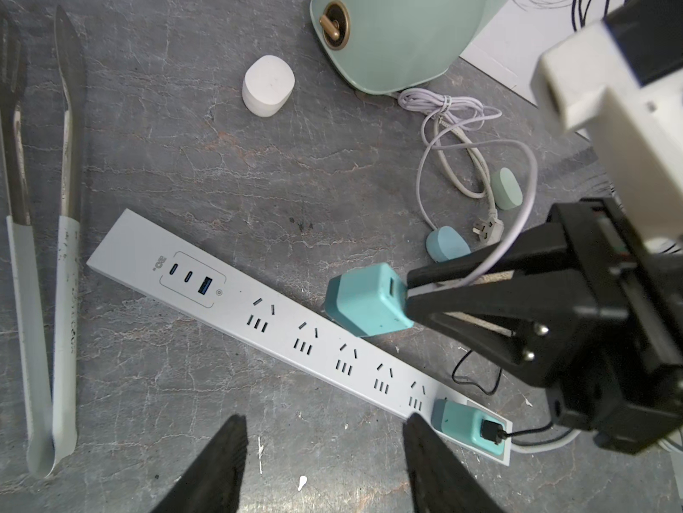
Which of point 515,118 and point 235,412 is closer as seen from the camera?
point 235,412

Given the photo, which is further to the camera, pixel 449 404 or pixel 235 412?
pixel 449 404

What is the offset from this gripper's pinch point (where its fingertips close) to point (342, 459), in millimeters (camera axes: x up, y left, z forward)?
(-123, -6, 167)

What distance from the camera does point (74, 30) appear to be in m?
0.211

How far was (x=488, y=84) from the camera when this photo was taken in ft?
1.787

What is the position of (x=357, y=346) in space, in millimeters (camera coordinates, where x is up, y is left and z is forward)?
(-76, -13, 259)

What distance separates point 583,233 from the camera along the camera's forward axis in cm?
14.9

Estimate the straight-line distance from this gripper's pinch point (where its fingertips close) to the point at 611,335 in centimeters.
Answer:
12.6

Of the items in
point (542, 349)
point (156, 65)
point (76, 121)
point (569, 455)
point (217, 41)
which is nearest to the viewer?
point (542, 349)

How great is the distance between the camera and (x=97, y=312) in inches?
7.71

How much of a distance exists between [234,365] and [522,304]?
208 mm

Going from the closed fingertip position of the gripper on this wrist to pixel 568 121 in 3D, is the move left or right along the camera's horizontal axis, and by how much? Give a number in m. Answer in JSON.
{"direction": "right", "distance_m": 0.095}

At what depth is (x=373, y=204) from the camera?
13.63 inches

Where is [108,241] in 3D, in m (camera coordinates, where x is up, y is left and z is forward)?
(0.009, 0.157, 0.183)

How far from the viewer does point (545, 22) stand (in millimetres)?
509

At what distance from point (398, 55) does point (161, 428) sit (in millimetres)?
393

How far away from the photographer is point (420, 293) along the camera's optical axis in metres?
0.174

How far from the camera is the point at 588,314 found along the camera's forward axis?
123 millimetres

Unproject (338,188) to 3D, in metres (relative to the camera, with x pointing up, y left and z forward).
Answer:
(0.072, 0.005, 0.325)

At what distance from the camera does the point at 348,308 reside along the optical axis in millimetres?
175

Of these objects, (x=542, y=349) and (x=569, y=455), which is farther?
(x=569, y=455)

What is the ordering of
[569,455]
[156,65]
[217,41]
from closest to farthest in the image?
[156,65]
[217,41]
[569,455]

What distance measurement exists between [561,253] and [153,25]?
14.53 inches

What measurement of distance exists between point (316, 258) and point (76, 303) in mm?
191

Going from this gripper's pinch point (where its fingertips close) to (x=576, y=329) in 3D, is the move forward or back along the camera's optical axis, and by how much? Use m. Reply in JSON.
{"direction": "forward", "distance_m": 0.034}

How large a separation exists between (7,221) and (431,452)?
0.281 metres

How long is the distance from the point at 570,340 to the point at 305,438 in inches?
8.29
